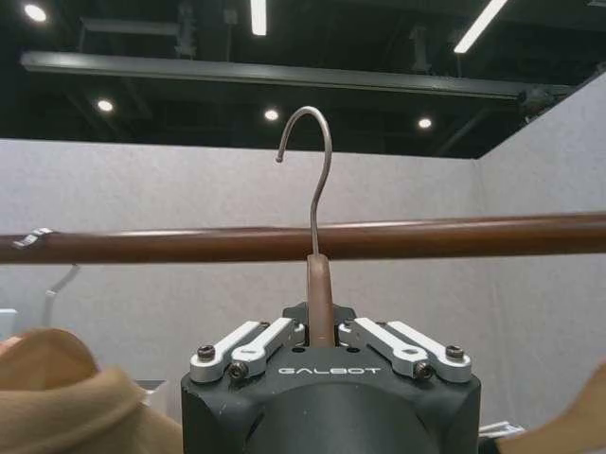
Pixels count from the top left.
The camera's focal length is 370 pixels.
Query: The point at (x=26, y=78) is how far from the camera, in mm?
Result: 3967 millimetres
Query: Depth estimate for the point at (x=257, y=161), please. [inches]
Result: 79.5 inches
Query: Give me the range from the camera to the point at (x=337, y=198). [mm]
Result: 2003 millimetres
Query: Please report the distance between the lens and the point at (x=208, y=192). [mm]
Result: 1967 millimetres
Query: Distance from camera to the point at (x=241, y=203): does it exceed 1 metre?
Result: yes
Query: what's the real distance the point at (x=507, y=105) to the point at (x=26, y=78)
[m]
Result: 5.162 metres
